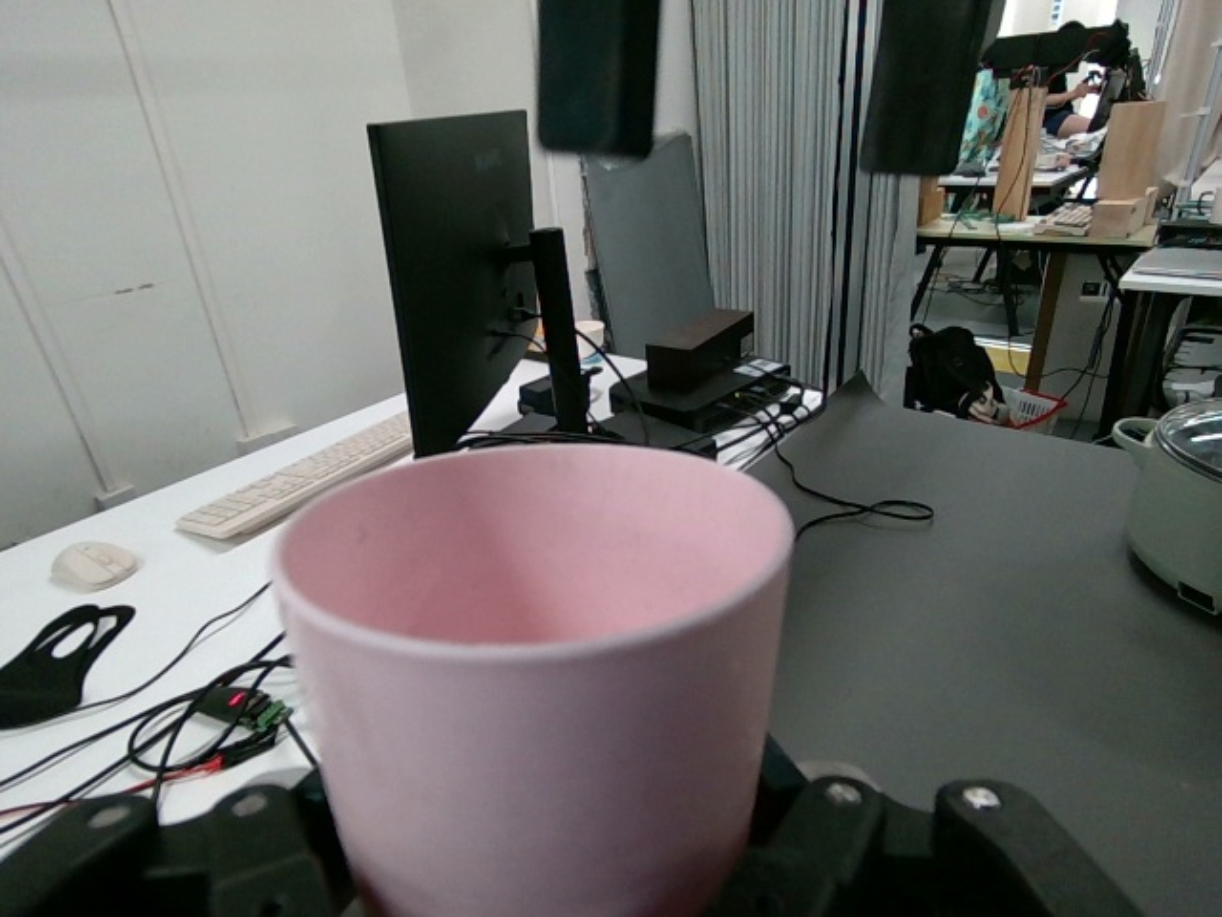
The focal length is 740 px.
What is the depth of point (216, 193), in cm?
200.0
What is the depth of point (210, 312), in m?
2.068
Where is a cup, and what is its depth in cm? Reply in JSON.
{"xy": [543, 650], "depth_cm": 7.3}
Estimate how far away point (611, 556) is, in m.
0.129
